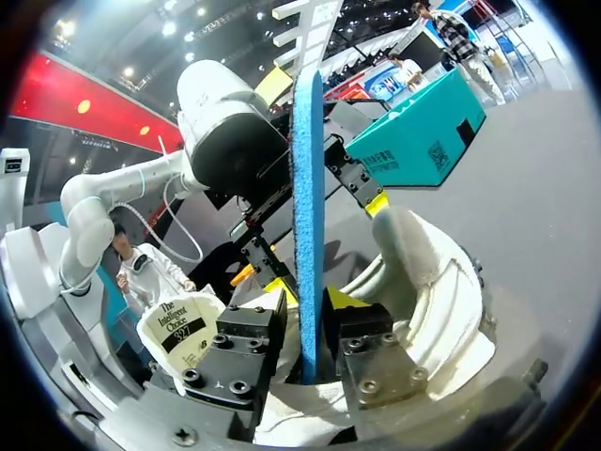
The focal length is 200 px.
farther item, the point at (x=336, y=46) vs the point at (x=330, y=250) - The point at (x=336, y=46)
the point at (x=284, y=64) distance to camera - 5.15 m
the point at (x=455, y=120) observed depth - 0.27 m
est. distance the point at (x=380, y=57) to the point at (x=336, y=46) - 1.72 m
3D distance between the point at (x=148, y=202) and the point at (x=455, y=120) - 6.03 m
